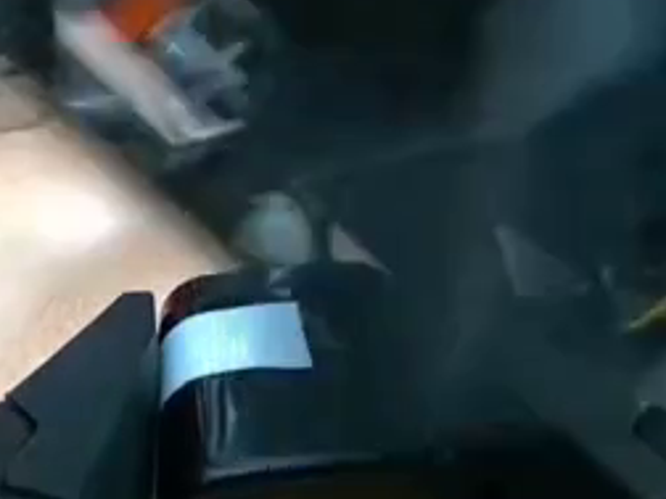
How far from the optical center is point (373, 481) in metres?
0.077

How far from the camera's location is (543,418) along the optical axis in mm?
78

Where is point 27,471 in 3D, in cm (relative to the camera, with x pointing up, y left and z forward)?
(-1.6, 2.2, 6.2)

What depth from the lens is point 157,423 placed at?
0.085 meters

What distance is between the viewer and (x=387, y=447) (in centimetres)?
7.8

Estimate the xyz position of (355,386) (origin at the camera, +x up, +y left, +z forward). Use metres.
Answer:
(-0.013, -0.002, 0.085)

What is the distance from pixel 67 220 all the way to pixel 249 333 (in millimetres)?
312

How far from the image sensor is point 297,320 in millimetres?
94

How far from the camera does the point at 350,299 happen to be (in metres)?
0.097

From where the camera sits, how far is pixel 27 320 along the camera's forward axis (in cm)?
31.7

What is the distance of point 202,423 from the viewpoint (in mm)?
79

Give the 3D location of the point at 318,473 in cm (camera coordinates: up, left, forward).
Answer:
(-1.9, 0.2, 7.6)

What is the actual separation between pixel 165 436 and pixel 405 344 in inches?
1.03

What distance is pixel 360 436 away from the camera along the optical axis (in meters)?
0.079

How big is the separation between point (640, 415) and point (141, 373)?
0.044 meters

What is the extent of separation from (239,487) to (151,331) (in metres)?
0.025
